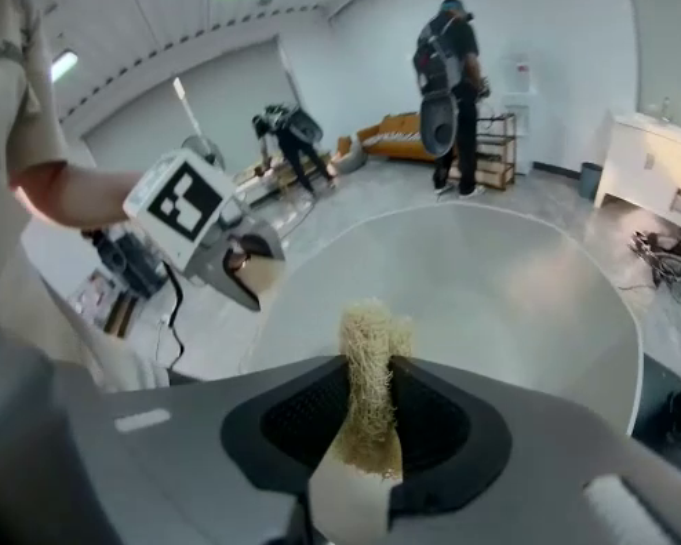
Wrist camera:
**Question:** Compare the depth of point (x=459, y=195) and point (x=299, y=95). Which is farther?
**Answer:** Point (x=299, y=95), it's more distant.

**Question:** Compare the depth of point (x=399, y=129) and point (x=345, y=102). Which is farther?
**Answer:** Point (x=345, y=102), it's more distant.

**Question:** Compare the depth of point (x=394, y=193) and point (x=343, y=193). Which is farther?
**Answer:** Point (x=343, y=193), it's more distant.

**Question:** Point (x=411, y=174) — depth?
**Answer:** Around 7.9 ft.

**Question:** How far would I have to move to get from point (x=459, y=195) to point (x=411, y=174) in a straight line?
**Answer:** Roughly 3.1 ft in a straight line.

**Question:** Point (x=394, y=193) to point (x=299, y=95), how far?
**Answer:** Just about 8.7 ft.

